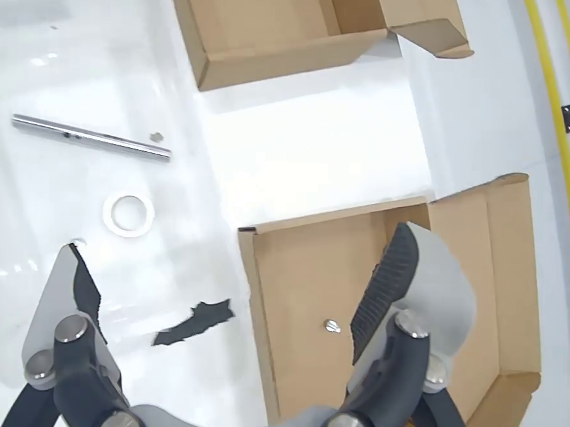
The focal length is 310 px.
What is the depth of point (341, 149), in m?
0.405
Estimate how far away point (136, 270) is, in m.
0.330
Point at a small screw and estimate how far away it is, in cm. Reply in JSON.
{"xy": [332, 326], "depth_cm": 39.2}
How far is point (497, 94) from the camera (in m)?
1.222
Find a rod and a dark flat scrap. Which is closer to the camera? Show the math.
Rod: pixel (91, 136), depth ≈ 31.1 cm
Dark flat scrap: pixel (194, 323), depth ≈ 25.2 cm
Comparison: 25.2 < 31.1
Closer: dark flat scrap
